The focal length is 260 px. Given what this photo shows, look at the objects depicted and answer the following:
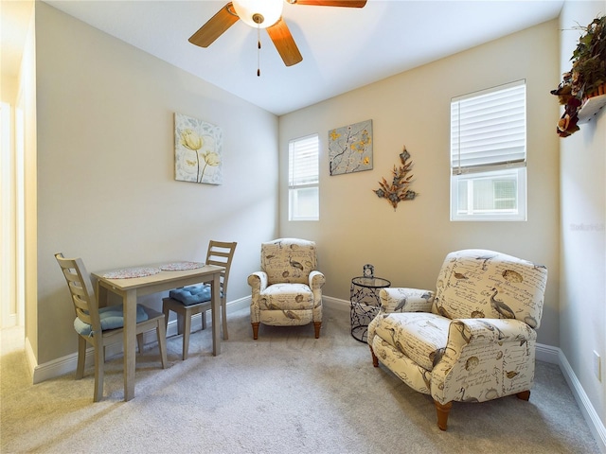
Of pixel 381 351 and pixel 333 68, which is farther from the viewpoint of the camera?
pixel 333 68

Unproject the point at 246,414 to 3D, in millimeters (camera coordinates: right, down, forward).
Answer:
(-338, 1128, 1546)

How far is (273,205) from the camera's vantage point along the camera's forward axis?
381 cm

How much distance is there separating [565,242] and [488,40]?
1.84 meters

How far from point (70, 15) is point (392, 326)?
338 centimetres

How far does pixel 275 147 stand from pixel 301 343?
2.72 meters

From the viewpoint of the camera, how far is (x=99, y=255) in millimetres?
2154

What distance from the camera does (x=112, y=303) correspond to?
2178mm

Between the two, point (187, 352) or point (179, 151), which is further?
point (179, 151)

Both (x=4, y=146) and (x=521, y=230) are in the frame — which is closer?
(x=521, y=230)

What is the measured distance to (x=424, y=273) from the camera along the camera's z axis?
104 inches

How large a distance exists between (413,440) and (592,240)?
151cm

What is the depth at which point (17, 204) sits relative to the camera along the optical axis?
8.46 ft

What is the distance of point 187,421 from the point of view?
149 cm

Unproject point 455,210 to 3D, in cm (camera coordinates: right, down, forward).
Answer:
(149, -16, 251)

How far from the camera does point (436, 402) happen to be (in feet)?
4.72

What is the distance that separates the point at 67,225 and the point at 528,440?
3282 millimetres

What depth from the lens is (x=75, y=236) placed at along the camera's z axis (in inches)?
79.9

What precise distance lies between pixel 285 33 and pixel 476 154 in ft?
6.40

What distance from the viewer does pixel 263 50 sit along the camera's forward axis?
7.90ft

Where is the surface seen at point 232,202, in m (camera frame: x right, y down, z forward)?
(-0.89, -0.30, 3.24)

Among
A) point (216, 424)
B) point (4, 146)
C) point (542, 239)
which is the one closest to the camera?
point (216, 424)

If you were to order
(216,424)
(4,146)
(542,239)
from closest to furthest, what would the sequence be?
(216,424) < (542,239) < (4,146)
